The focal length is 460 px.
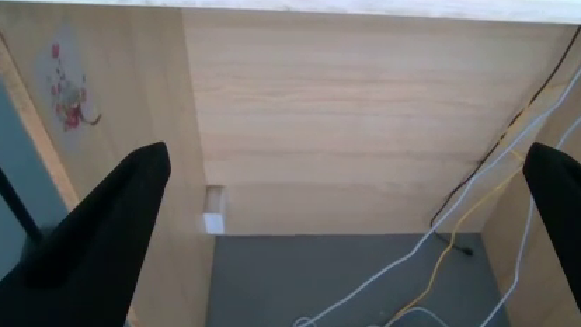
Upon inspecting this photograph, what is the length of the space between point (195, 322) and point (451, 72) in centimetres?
72.9

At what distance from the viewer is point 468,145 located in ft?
3.503

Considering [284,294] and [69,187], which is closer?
[69,187]

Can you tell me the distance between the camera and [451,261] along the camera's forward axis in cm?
125.9

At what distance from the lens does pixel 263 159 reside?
3.527ft

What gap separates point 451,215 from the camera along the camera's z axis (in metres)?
1.258

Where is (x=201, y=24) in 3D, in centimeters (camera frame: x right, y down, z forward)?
(-14.9, -23.6, 82.7)

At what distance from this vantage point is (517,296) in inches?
44.66

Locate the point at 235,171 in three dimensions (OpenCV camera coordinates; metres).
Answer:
(-0.124, 0.022, 1.104)

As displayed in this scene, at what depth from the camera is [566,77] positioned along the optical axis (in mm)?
899

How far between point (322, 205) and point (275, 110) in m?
0.342

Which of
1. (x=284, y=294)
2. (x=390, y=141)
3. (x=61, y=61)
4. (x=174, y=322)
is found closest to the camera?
(x=61, y=61)

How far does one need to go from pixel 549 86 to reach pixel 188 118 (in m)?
0.712

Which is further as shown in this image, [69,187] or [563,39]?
[563,39]

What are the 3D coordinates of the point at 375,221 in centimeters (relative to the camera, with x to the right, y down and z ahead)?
(23.4, 15.9, 127.1)

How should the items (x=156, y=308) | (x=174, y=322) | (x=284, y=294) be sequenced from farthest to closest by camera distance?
(x=284, y=294) → (x=174, y=322) → (x=156, y=308)

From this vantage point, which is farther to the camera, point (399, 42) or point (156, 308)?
point (399, 42)

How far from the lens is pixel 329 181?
1.145 m

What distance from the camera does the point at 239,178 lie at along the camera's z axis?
112.2cm

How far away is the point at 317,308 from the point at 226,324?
225 mm

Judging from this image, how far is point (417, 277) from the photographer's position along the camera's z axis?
122.6 cm

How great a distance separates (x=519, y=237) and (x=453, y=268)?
7.96 inches

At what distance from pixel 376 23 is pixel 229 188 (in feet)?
1.734
